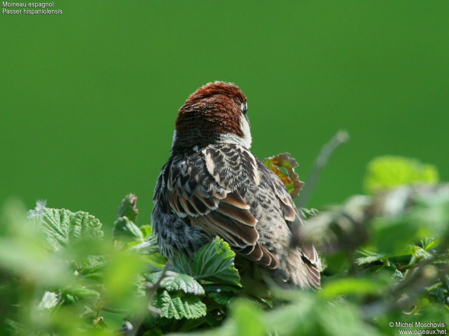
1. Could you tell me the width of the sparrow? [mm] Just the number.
60
